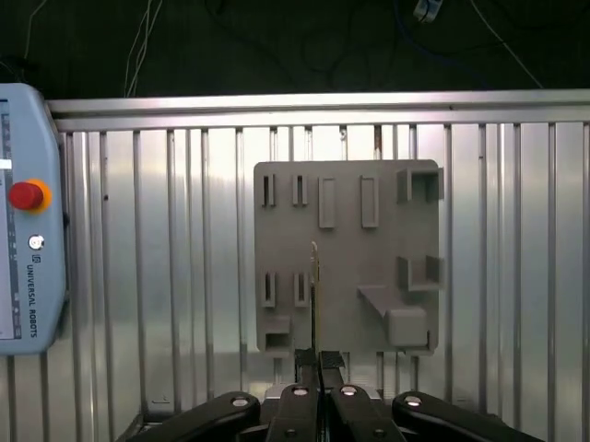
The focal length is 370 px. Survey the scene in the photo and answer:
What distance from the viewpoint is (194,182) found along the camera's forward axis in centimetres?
42.1

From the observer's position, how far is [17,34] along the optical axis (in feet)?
4.17

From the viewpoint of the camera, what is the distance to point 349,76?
4.037 ft

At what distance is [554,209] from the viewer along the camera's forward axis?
416 mm

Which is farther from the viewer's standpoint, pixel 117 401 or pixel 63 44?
pixel 63 44

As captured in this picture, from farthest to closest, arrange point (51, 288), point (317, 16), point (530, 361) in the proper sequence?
point (317, 16) → point (530, 361) → point (51, 288)

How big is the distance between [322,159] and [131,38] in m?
1.18

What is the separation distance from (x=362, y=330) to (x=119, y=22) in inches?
53.76

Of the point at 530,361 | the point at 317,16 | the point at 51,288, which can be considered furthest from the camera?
the point at 317,16

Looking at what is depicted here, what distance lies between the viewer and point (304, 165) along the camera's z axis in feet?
1.35

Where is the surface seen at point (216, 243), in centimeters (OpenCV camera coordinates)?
(-8.9, 2.0, 42.2)

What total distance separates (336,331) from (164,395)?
21.7cm

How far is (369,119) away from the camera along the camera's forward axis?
1.366 feet

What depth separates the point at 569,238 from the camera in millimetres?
416

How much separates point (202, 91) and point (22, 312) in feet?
3.33

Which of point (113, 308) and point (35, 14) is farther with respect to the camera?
point (35, 14)

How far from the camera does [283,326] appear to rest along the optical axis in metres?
0.39

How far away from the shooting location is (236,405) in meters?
0.11

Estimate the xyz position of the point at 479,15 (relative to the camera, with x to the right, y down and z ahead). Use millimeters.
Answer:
(634, -720, 1229)

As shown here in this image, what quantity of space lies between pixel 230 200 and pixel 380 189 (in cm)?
17.0

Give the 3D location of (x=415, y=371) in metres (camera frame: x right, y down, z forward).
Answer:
(0.142, 0.169, 0.422)

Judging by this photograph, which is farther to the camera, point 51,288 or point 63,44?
point 63,44

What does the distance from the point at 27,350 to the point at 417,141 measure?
493 mm
